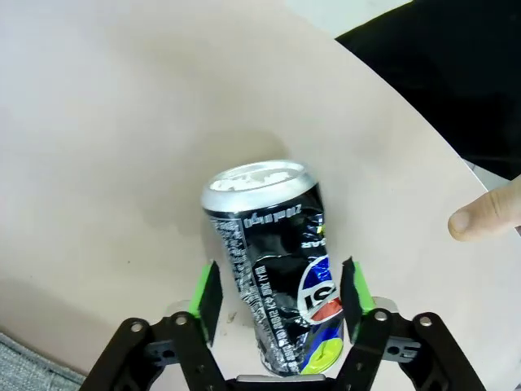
Q1. the can, width
A1. approx. 4.0 cm

